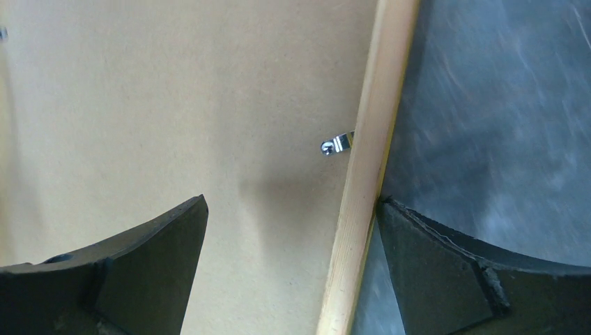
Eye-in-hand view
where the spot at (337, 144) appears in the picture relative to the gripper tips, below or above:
above
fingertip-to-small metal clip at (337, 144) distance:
4 centimetres
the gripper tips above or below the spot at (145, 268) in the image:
above
